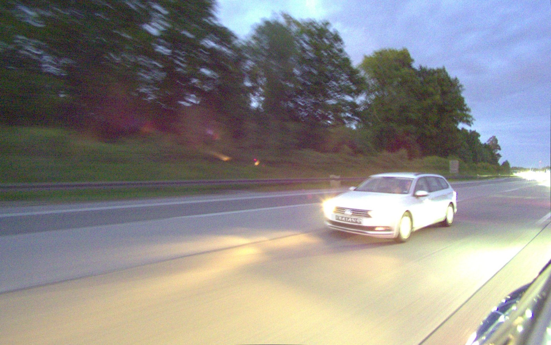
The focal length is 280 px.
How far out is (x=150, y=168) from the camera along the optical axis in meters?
19.3

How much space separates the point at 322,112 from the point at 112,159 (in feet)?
112

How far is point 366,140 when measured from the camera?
58.2 metres

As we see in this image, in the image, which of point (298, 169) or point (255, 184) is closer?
point (255, 184)

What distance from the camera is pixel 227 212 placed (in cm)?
991

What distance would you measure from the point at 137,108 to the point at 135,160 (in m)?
9.47

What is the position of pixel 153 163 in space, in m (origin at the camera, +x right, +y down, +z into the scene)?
(-8.41, -0.42, 20.22)

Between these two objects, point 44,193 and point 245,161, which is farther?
point 245,161

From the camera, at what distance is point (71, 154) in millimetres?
17323

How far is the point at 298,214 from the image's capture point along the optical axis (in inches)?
374

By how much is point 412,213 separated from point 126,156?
18526mm

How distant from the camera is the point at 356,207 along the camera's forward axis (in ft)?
21.2

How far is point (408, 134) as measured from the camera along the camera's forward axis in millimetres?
60691

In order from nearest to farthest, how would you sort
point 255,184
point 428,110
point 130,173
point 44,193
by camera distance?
1. point 44,193
2. point 130,173
3. point 255,184
4. point 428,110

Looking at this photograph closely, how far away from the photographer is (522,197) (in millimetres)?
16245

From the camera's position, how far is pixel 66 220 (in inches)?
328

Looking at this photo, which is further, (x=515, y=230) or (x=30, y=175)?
(x=30, y=175)

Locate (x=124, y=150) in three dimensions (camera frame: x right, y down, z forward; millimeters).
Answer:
(-10205, -1248, 19693)

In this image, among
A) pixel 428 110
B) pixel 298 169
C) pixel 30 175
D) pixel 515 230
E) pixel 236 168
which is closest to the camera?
pixel 515 230

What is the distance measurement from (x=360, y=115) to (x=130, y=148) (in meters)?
36.2

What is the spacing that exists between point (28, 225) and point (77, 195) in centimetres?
599

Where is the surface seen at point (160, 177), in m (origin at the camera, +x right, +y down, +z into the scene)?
(-7.50, 0.54, 19.20)

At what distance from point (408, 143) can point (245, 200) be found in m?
57.3
